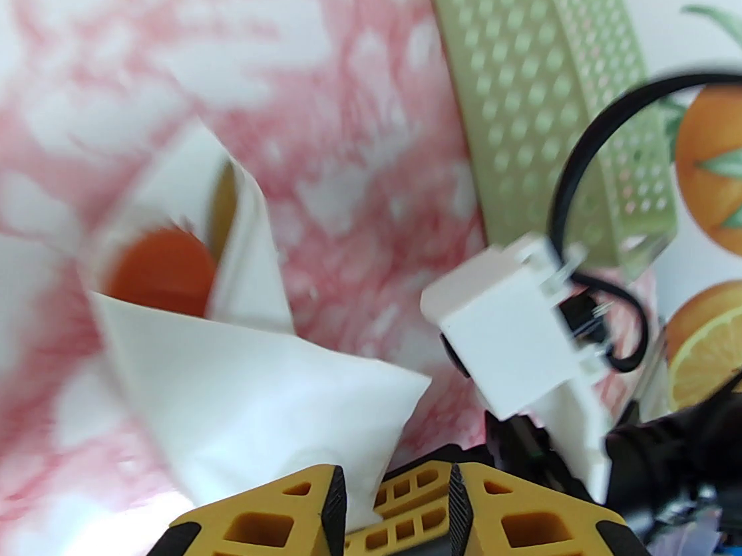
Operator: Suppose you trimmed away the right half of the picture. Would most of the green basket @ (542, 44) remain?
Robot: no
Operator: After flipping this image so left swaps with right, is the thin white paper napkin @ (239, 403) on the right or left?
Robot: right
